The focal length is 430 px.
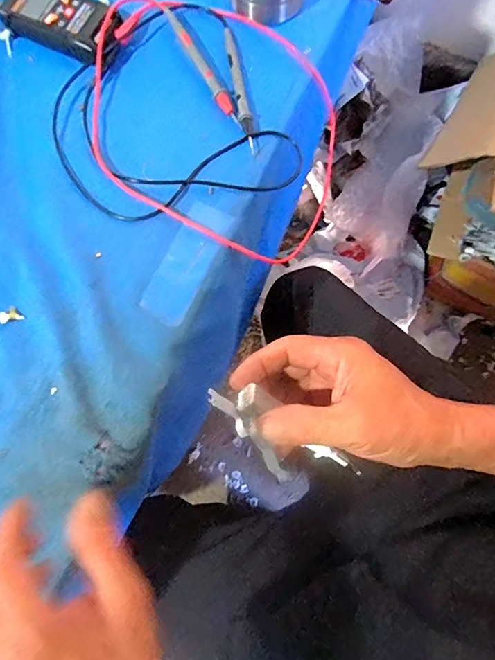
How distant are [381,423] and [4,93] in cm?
46.8

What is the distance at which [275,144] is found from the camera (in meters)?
0.422

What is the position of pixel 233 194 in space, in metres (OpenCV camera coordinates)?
(-0.013, -0.129, 0.412)

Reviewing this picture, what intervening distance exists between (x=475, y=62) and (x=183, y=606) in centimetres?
100.4

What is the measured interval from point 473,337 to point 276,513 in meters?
0.761

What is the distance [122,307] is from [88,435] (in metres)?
0.111

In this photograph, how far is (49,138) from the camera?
0.421m

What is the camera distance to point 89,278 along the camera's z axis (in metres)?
0.384

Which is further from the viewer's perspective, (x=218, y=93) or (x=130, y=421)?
(x=218, y=93)

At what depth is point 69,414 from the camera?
1.181ft

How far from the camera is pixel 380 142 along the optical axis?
909 mm

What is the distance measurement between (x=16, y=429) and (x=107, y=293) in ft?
0.441

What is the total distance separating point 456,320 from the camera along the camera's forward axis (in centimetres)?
100.7

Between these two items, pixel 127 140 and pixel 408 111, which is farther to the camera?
pixel 408 111

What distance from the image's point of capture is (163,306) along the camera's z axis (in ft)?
1.276

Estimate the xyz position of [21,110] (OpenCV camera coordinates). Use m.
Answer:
(-0.223, -0.217, 0.430)

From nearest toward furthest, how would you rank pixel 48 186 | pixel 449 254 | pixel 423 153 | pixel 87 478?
pixel 87 478 → pixel 48 186 → pixel 423 153 → pixel 449 254

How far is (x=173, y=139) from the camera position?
42.2cm

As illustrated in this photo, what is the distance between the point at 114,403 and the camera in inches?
14.40

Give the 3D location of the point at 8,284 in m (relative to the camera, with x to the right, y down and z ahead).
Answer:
(-0.211, -0.040, 0.385)

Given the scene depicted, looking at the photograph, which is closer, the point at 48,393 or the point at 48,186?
the point at 48,393

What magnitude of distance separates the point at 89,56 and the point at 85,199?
0.149 meters

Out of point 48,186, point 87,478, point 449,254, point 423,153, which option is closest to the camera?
point 87,478
